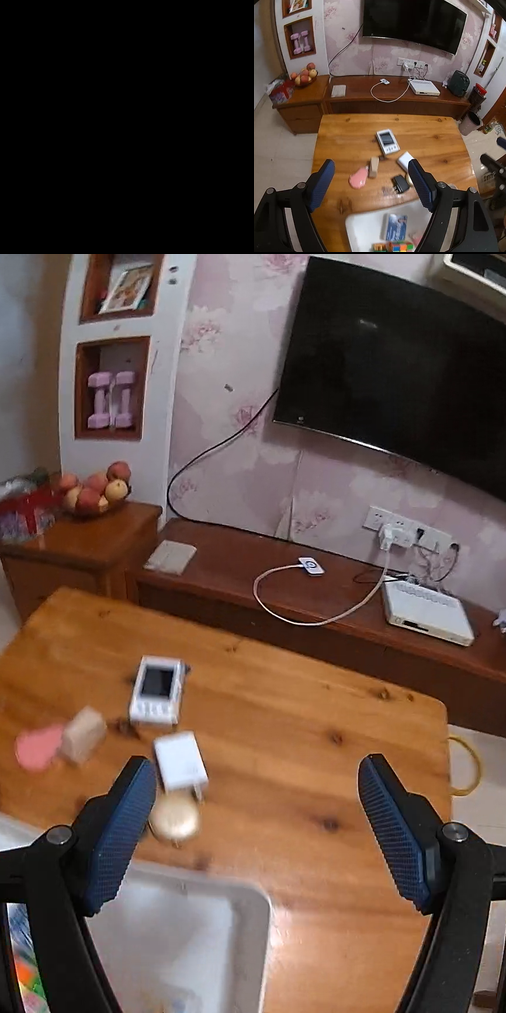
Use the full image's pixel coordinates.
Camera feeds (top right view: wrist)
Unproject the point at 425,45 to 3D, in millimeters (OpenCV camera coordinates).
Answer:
(499, -861, 994)

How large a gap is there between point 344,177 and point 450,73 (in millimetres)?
1698

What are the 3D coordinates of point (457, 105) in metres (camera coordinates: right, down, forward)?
(0.986, -0.260, 1.262)

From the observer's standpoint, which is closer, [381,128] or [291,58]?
[381,128]

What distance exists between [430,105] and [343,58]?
103.1 cm

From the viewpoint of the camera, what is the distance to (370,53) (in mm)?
1035

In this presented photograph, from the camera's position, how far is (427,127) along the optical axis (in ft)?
1.623

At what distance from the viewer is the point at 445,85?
135.8cm

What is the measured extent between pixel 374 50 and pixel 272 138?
1543 millimetres

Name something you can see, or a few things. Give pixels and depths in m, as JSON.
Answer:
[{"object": "counter", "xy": [428, 132], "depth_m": 0.479}, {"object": "plug", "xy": [400, 184], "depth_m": 0.314}]

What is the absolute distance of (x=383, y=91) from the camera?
3.540 ft

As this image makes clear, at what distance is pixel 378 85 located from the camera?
112.7 cm

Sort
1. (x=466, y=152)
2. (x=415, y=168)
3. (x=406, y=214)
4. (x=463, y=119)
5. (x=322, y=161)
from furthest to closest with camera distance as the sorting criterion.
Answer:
(x=463, y=119) → (x=466, y=152) → (x=322, y=161) → (x=406, y=214) → (x=415, y=168)

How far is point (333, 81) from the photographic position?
1113 mm

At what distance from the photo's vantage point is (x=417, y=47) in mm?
1015

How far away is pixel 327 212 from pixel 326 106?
0.885 metres

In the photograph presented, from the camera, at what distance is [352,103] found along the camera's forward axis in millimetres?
1022

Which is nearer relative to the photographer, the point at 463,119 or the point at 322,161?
the point at 322,161
